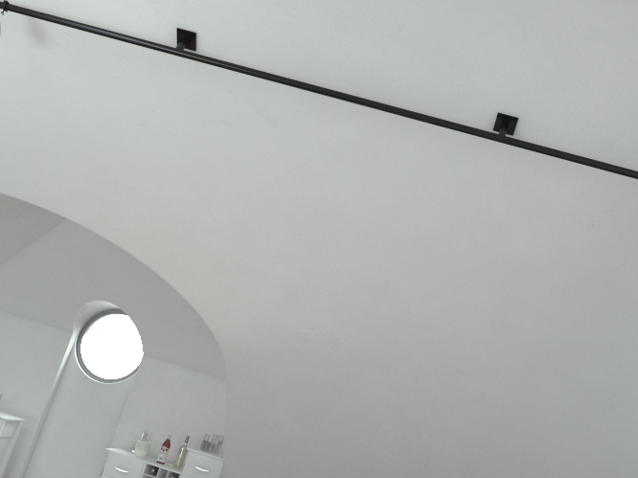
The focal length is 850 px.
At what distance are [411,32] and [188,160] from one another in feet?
5.89

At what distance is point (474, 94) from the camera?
15.1ft

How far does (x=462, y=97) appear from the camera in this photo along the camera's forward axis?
4.65 m

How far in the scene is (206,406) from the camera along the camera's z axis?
887 cm

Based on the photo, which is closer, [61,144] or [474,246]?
[474,246]

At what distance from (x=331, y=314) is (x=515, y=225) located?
5.21ft

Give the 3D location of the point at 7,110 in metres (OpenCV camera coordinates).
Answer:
(-2.06, -0.85, 5.75)

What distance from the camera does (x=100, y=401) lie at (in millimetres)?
9116

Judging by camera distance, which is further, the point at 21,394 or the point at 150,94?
the point at 21,394

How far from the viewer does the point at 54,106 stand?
5604 mm

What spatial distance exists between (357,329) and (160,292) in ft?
10.0

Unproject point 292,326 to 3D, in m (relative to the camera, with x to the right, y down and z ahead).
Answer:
(-0.19, 0.64, 6.24)

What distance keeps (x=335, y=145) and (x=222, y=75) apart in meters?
0.78

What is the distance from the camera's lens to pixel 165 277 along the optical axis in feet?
20.7

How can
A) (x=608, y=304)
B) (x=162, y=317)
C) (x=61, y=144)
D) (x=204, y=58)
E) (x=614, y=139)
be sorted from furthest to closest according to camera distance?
(x=162, y=317) → (x=61, y=144) → (x=608, y=304) → (x=204, y=58) → (x=614, y=139)

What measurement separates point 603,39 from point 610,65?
0.15m

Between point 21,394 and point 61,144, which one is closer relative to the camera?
point 61,144

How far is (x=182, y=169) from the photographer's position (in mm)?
5603

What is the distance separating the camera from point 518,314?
18.1 feet

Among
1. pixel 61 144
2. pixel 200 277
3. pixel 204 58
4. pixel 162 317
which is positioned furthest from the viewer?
pixel 162 317

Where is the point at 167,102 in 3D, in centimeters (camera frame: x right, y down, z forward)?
(-93, -84, 529)

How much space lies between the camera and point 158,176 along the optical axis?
5.71m

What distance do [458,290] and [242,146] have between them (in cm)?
168
